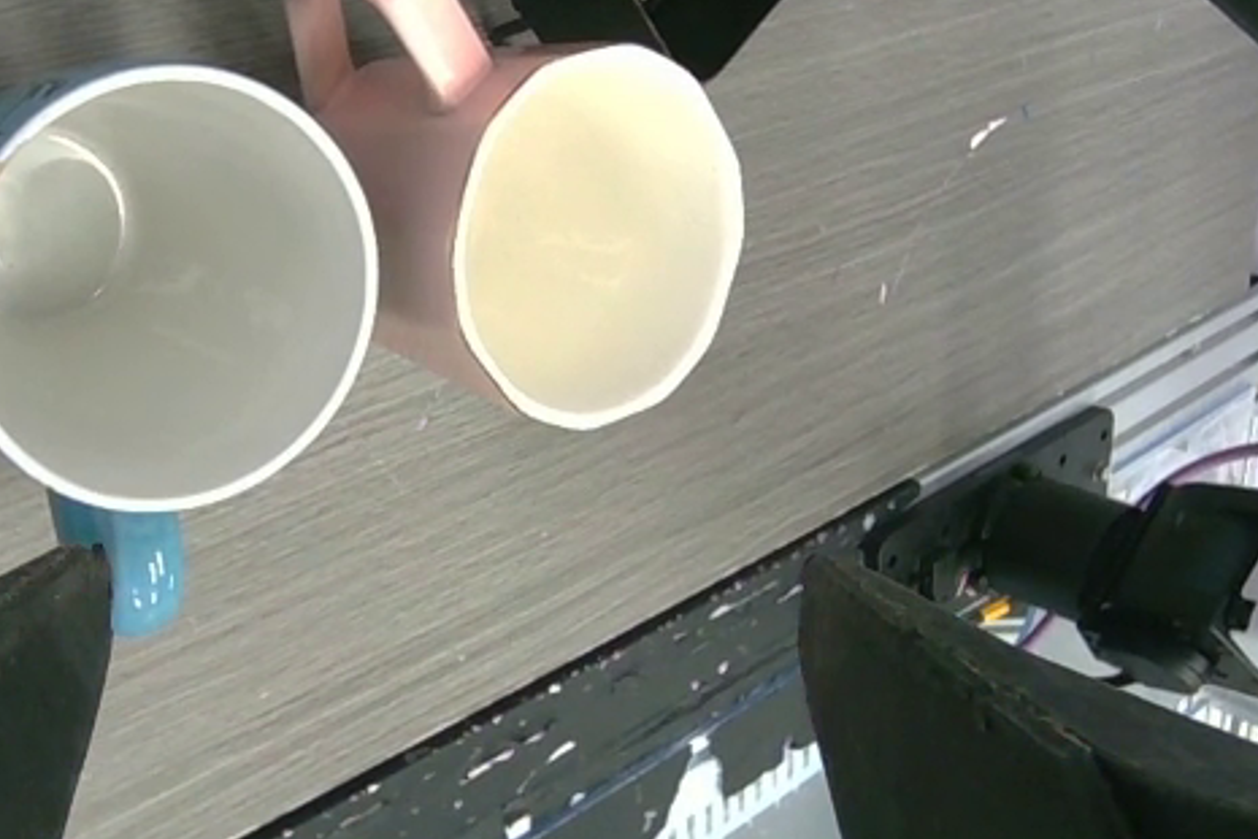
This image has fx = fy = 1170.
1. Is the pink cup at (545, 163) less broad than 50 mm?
No.
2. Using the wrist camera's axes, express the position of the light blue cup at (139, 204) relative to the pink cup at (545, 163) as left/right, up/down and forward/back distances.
Left by 102 mm / down by 5 mm / forward by 25 mm.
